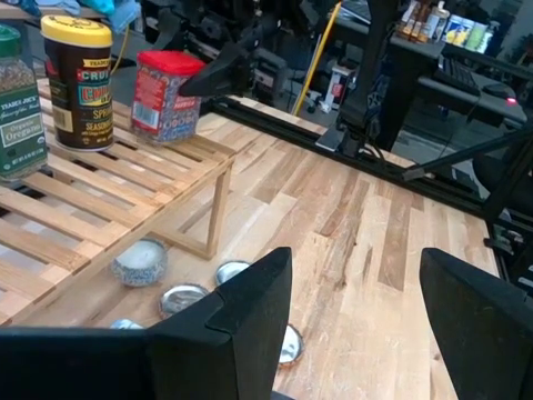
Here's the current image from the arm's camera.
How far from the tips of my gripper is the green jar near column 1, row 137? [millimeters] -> 288 mm
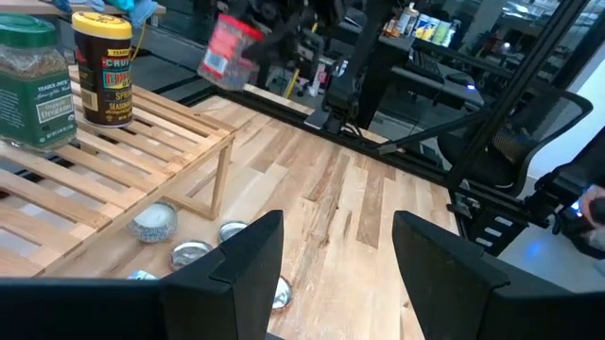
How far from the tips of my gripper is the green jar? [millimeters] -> 285 mm
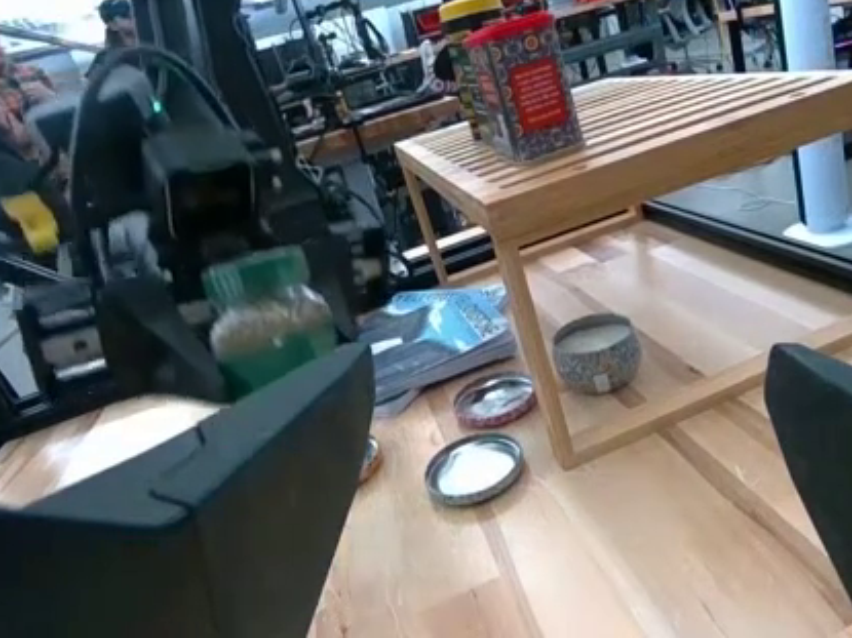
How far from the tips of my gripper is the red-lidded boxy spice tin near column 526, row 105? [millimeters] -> 299 mm
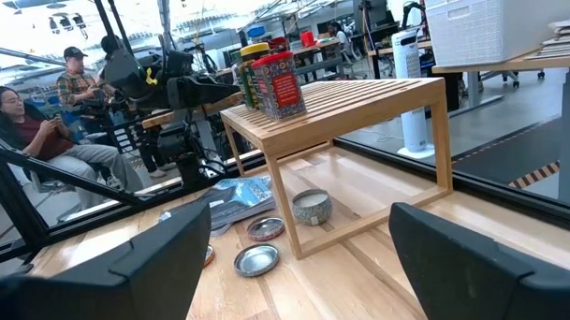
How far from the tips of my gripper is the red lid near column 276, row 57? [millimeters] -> 305 mm
